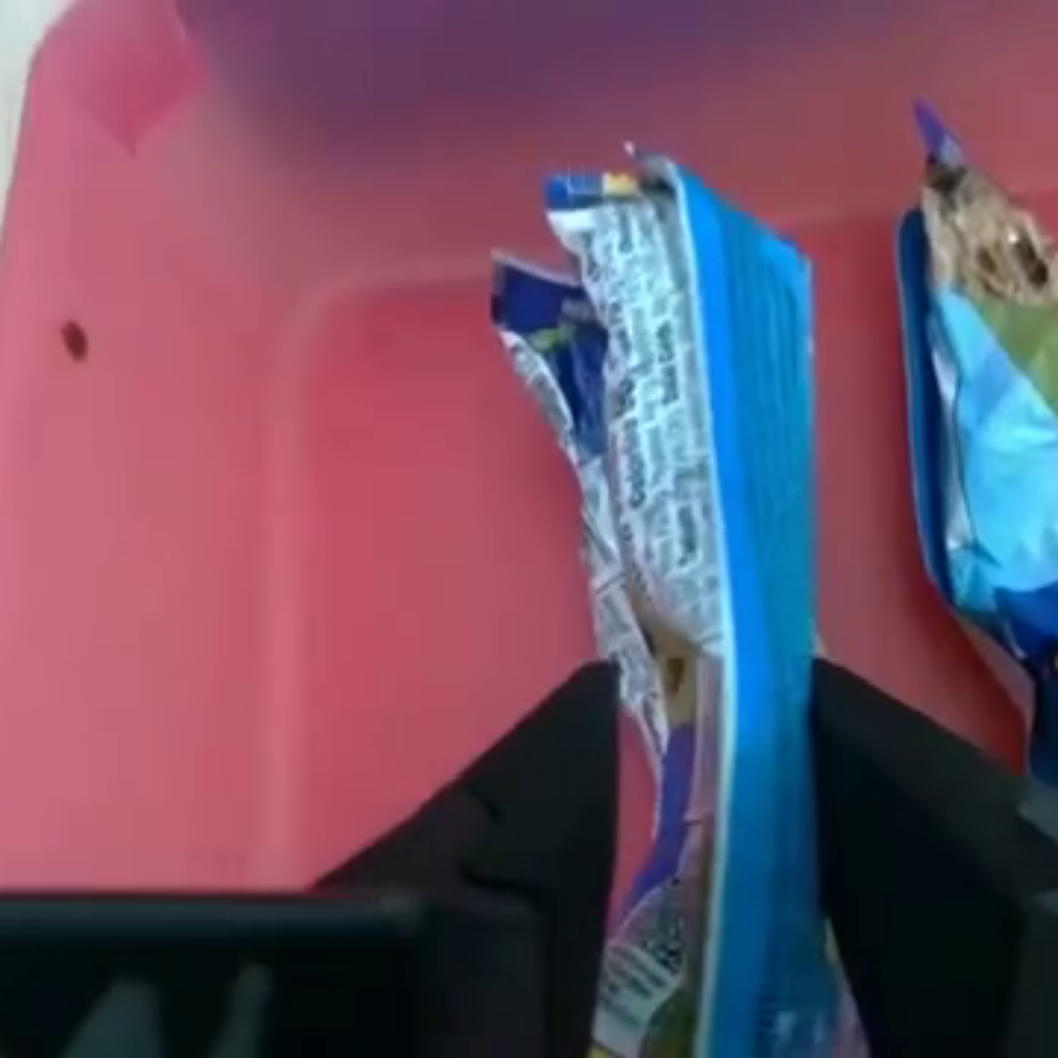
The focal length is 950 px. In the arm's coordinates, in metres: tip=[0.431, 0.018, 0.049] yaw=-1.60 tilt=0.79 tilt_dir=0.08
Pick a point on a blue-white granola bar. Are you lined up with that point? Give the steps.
Blue-white granola bar: at (700, 559)
Where the gripper would land if it went straight down: (705, 694)
Offset right in the picture: about 0.000 m
Offset up in the picture: about 0.009 m
Picture right, in the arm's axes = (cos(yaw), sin(yaw)) = (cos(-1.60), sin(-1.60)) = (-0.029, -1.000)
Picture up, in the arm's axes = (-sin(yaw), cos(yaw)) = (1.000, -0.029)
Move = offset right * picture right + offset up * picture up = 0.000 * (-0.029, -1.000) + 0.009 * (1.000, -0.029) = (0.009, 0.000) m
Goal = tip + move = (0.431, 0.018) + (0.009, 0.000) = (0.440, 0.018) m
Length of the move = sqrt(0.009^2 + 0.000^2) = 0.009 m
Lined up (within 0.02 m)? 0.009 < 0.02, so yes
